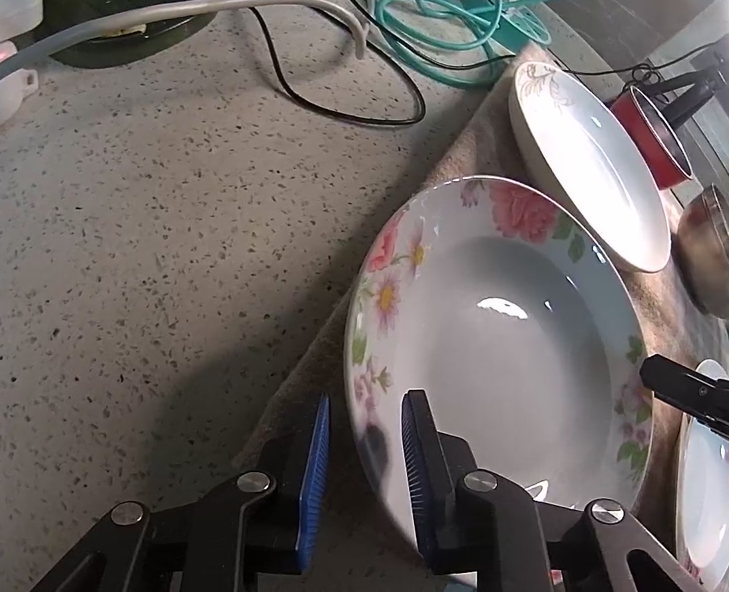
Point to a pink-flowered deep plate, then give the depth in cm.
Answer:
(497,332), 18.5 cm

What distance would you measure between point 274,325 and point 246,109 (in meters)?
0.124

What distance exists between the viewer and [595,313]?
0.659 feet

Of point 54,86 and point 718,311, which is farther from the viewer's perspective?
point 718,311

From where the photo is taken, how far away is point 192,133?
0.625 ft

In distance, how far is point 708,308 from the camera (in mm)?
313

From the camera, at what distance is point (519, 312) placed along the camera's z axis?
7.59 inches

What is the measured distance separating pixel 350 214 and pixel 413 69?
16.1 cm

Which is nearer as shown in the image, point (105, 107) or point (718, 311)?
point (105, 107)

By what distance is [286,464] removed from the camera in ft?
0.290

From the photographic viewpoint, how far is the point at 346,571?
149 mm

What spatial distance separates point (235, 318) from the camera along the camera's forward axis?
0.171m

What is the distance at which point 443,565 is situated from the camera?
69 millimetres

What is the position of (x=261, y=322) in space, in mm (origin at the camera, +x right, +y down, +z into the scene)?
(-44, 12, 175)

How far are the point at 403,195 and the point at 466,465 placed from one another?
0.176 meters

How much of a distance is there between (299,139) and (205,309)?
110 millimetres

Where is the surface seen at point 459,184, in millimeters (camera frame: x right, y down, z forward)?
(39, -46, 165)

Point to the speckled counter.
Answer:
(101, 249)

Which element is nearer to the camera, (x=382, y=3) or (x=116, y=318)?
(x=116, y=318)
